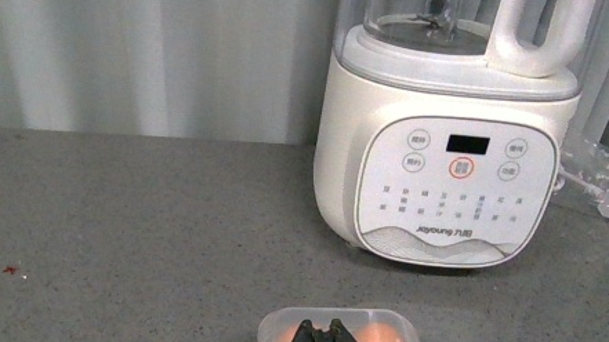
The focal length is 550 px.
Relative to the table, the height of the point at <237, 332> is 0.0 cm.
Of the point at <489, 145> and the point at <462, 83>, the point at <462, 83> is higher.
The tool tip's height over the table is 21.8 cm.
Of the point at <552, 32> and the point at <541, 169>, the point at <541, 169> is lower.
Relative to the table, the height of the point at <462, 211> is 7.6 cm.
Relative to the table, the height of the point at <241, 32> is 14.2 cm.
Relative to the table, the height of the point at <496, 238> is 5.2 cm.
